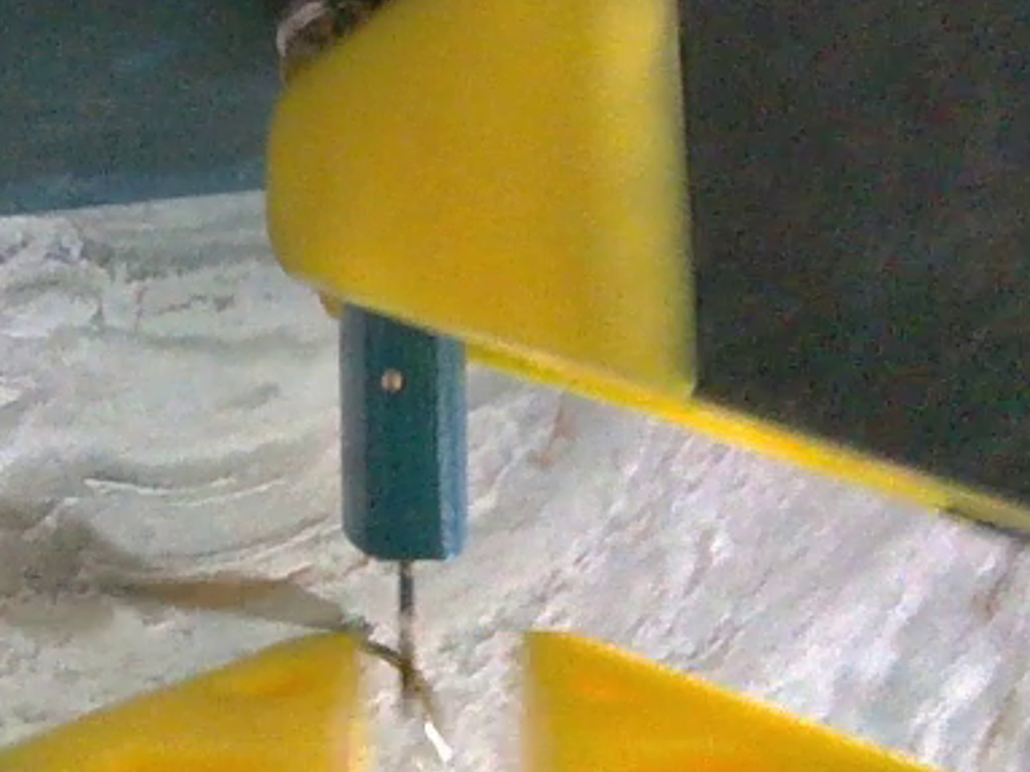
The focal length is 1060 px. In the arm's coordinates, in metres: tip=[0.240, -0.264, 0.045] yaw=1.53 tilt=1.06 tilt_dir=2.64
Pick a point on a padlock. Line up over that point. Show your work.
Padlock: pixel (402, 437)
Going straight down, the gripper lands at: (439, 692)
Offset right in the image ≈ -0.013 m
Offset up in the image ≈ 0.018 m
Image right, in the arm's axes = (cos(yaw), sin(yaw)) = (cos(1.53), sin(1.53)) = (0.041, 0.999)
Image up, in the arm's axes = (-sin(yaw), cos(yaw)) = (-0.999, 0.041)
Move = offset right · image right + offset up · image up = -0.013 · (0.041, 0.999) + 0.018 · (-0.999, 0.041) = (-0.019, -0.012) m
New position = tip + move = (0.240, -0.264) + (-0.019, -0.012) = (0.221, -0.276) m
Length of the move = √((-0.019)² + (-0.012)²) = 0.022 m
Lined up to begin with (within 0.02 m)? 0.022 ≥ 0.02, so no
